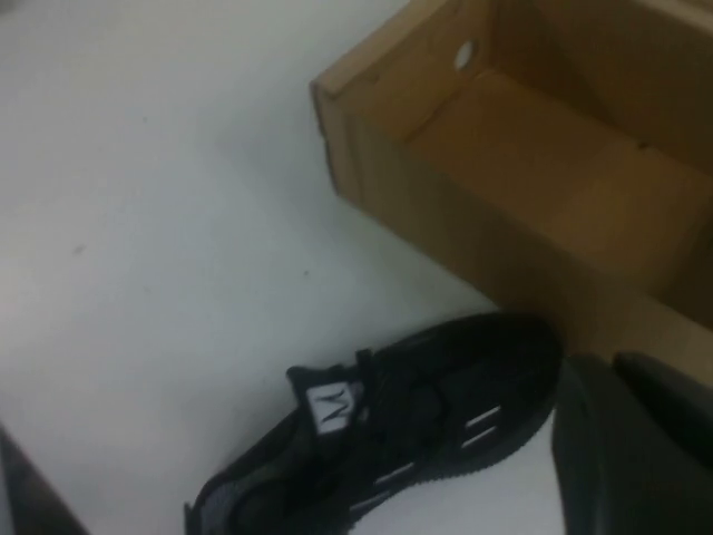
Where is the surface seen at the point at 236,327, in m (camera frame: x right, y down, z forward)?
(-0.085, 0.040, 0.519)

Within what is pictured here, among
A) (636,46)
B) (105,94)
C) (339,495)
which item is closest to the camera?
(339,495)

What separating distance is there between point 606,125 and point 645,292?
0.162 meters

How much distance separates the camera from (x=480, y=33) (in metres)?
0.590

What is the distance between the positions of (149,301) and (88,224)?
0.108m

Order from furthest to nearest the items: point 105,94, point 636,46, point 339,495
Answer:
1. point 105,94
2. point 636,46
3. point 339,495

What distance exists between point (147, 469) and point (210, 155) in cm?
28.9

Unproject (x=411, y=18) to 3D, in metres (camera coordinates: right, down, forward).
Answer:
(0.049, -0.193, 0.506)

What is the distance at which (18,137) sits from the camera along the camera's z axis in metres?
0.666

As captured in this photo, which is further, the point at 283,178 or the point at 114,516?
the point at 283,178

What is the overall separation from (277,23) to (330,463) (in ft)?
1.628

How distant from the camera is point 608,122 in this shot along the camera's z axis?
0.570 m

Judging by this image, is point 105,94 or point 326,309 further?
point 105,94

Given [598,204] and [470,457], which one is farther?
[598,204]

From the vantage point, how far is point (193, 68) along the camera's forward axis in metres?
0.688

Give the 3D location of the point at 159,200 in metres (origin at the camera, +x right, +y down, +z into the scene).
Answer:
(-0.167, -0.067, 0.599)

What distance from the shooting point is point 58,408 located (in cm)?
50.3

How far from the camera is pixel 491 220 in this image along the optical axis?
415mm

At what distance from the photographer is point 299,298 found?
52.5cm

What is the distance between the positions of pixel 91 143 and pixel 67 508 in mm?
347

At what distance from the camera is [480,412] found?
1.342 feet

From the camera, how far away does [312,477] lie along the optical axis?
0.390m

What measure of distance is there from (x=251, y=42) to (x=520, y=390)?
18.42 inches
